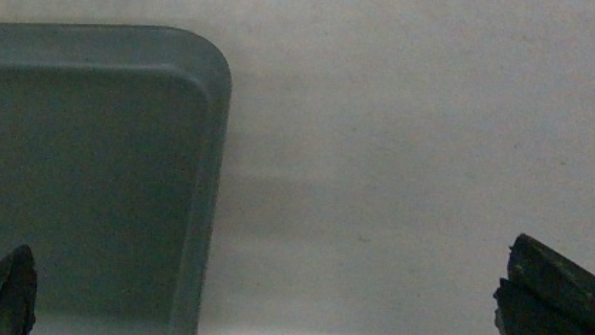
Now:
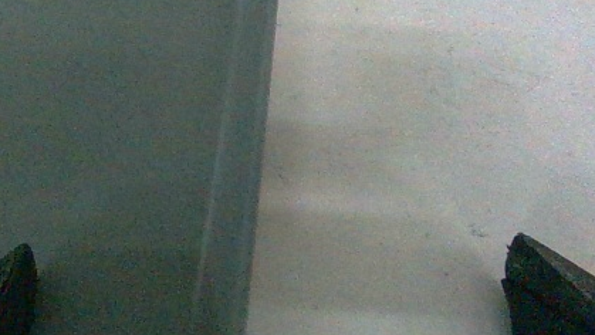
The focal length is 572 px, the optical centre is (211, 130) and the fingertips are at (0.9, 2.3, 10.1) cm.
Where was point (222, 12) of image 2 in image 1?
[196, 111]
